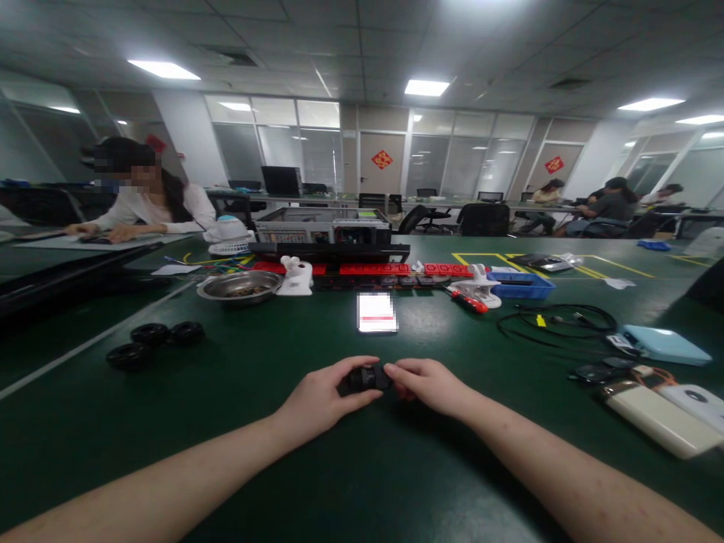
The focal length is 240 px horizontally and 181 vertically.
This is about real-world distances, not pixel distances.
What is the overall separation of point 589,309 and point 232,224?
111.2 cm

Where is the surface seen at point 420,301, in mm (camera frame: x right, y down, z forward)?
(148, 98, 567)

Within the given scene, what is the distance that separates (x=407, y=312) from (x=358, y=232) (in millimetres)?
560

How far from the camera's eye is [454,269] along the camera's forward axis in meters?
0.64

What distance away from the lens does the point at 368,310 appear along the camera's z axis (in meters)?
0.51

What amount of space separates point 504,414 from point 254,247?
0.64 metres

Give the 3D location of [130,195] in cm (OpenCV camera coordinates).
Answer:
(-116.2, -51.1, 134.2)

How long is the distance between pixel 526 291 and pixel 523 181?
680.9 centimetres

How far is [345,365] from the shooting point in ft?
0.89

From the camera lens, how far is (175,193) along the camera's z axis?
1326 mm

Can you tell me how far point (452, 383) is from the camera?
0.25 meters

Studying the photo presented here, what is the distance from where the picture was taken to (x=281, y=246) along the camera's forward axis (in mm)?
805

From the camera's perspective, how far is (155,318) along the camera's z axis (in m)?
0.52

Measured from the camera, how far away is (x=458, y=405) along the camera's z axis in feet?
0.73

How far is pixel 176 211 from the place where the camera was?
132.6cm

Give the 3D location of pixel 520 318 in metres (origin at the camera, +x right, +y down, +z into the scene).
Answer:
(0.349, 0.136, 0.475)

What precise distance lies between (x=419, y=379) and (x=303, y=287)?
16.41 inches

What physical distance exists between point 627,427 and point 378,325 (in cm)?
38.3
